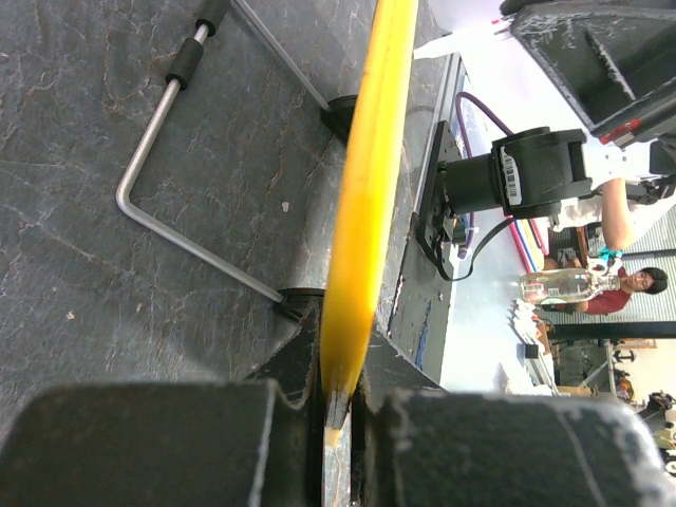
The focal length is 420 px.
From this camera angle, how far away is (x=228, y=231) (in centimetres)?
21.8

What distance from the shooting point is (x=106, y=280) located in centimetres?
16.2

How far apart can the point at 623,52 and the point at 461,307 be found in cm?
35.4

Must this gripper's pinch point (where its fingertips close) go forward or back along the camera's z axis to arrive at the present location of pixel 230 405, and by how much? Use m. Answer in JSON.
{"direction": "back", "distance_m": 0.110}

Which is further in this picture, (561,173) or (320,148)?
(561,173)

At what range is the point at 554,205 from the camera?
0.419 metres

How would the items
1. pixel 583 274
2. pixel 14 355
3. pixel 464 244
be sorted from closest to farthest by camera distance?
pixel 14 355
pixel 464 244
pixel 583 274

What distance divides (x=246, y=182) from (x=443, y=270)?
10.47 inches

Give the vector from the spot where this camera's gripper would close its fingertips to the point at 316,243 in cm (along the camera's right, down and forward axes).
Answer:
(-1.7, -2.7, 13.2)

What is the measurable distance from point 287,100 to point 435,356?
287 millimetres

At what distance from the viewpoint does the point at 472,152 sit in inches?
24.93

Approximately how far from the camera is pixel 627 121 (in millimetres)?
218

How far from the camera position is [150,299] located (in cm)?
17.6

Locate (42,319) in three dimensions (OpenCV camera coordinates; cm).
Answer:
(-10.5, 2.3, 14.2)

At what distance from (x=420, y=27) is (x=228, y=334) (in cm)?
47.6

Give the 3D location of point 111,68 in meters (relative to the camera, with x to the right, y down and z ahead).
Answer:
(-0.099, -0.079, 0.174)

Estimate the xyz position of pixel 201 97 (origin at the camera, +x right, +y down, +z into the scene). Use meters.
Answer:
(-0.074, -0.081, 0.213)

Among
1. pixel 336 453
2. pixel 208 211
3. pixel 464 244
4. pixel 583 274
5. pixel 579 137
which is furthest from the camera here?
pixel 583 274

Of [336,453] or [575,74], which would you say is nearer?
[575,74]

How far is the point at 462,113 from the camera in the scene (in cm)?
60.0

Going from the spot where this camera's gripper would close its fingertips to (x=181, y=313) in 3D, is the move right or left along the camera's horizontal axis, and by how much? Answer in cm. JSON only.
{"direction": "left", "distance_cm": 7.2}

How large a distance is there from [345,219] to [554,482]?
5.5cm

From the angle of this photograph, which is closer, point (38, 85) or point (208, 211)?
point (38, 85)

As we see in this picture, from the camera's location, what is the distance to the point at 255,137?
243mm

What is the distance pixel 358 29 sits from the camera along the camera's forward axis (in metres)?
0.374

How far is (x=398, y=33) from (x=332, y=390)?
2.97 inches

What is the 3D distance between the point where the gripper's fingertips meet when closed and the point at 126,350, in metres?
0.089
